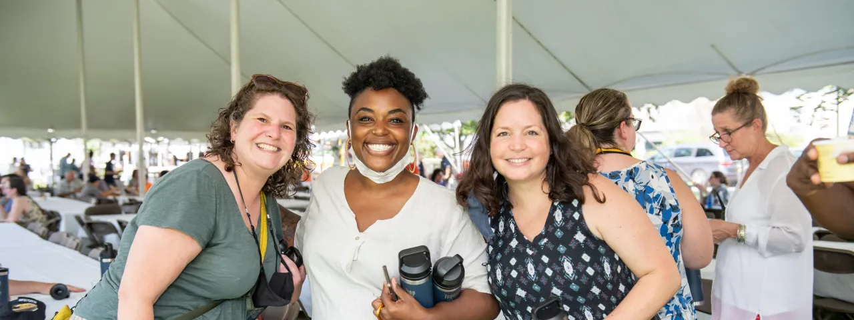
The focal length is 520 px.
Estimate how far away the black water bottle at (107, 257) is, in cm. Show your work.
Edge pixels: (115, 249), (101, 276)
Physical size ≈ 14.7 cm
Apparent size = √((115 - 101)² + (276 - 249)²) = 30 px
Depth = focal length × physical size / apparent size = 520 × 14.7 / 30 = 254.8 cm
